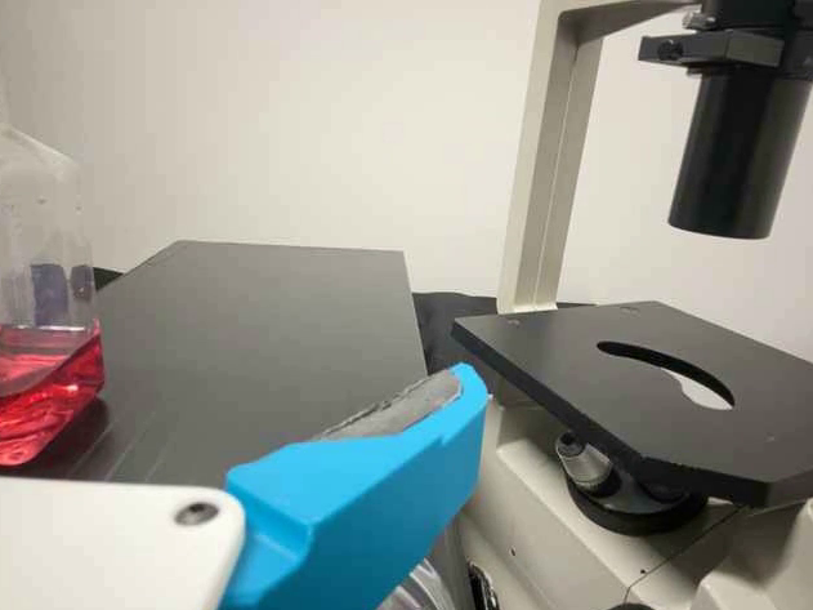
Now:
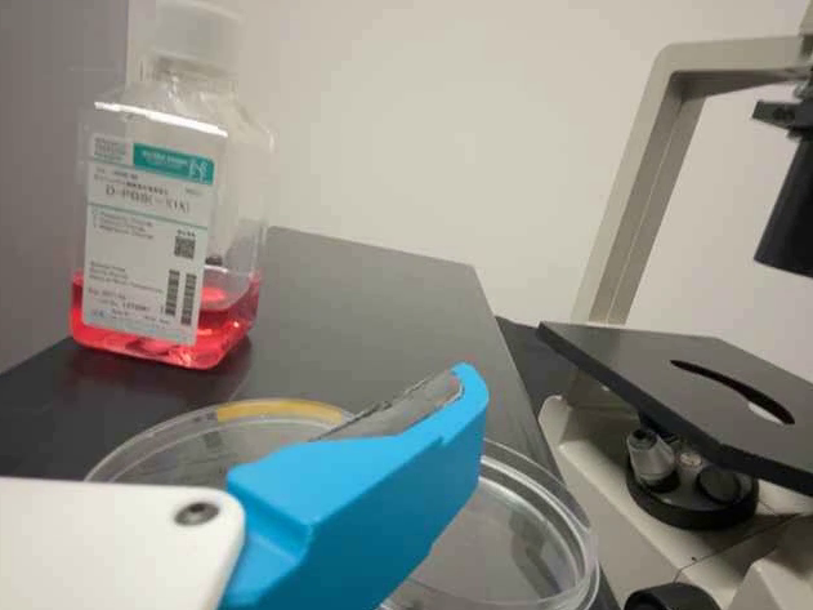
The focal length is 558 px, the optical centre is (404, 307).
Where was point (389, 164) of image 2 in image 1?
[314, 148]
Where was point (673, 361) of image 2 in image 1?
[600, 344]
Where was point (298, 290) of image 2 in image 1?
[183, 321]
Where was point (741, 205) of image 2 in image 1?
[683, 140]
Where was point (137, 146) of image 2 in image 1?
out of view
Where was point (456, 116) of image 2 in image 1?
[376, 87]
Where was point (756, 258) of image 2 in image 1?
[670, 221]
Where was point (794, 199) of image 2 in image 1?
[702, 148]
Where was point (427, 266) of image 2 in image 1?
[349, 261]
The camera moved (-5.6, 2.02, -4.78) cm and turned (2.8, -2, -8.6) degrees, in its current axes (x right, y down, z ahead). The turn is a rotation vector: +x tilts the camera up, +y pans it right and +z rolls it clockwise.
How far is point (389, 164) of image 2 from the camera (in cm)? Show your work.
Same point in image 1: (314, 148)
Lens distortion: small
Without the rotation = (314, 148) rotated by (-2.8, 2, 8.6) degrees = (357, 168)
Parallax in x = 357 − 389 = -32 px
Pixels from centre = 357 − 404 = -47 px
Depth = (focal length × move right − pixels from centre × move ahead) / parallax = (558 × (-5.6) − (-47) × (-4.78)) / (-32) = (-3124.8 − 224.66) / (-32) = -3349.46 / (-32) = 104.7 cm
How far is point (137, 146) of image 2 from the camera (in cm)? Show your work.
Same point in image 1: out of view, so can't triangulate
Depth ≈ 24.6 cm
